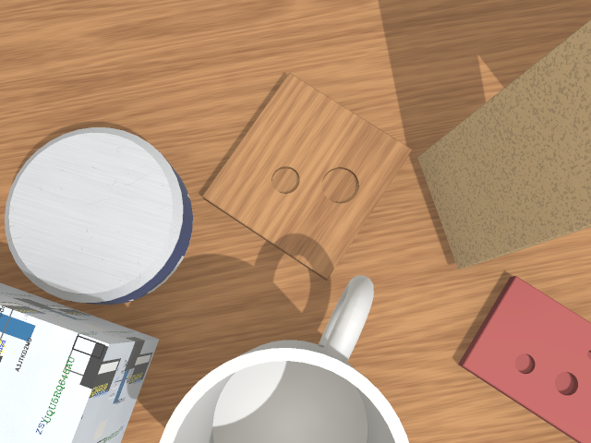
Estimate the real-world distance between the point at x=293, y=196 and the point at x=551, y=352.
149mm
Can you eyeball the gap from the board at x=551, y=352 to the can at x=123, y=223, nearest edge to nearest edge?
149mm
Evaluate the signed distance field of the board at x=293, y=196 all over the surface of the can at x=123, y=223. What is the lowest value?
7mm
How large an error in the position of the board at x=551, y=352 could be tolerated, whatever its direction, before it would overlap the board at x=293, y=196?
78mm
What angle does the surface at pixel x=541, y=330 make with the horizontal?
0 degrees
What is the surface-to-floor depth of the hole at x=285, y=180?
4mm
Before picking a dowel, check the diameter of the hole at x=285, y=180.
15mm
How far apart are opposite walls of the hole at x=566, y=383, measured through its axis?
11mm
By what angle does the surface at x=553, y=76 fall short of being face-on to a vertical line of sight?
75 degrees
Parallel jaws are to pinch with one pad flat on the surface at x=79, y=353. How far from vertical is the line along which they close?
0 degrees
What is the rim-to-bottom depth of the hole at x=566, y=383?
5mm
